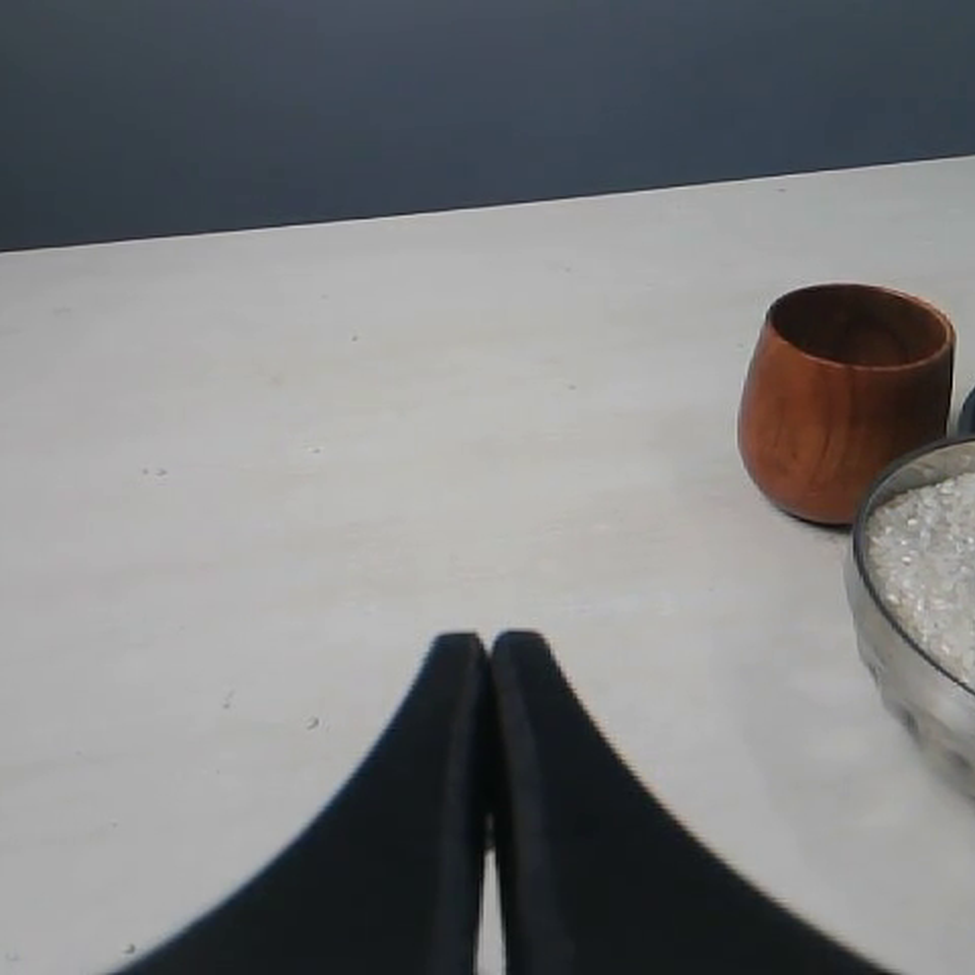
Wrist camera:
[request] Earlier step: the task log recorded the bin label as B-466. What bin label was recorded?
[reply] The recorded bin label was B-466.
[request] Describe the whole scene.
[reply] A pale, lightly speckled tabletop fills most of the view, with a dark grey-blue surface behind it. On the right are a reddish-brown wooden cup and, partly cut off, a bowl holding white grains. Two dark gripper fingers reach in from the bottom, close together.
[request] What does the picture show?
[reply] A dark two-fingered gripper points over a pale tabletop, with a brown wooden cup and a bowl of white grains on the right.
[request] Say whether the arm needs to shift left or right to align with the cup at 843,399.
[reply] Right.
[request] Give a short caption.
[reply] Gripper over table with wooden cup and bowl
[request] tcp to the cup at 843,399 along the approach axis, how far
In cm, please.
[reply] Around 23.5 centimeters.
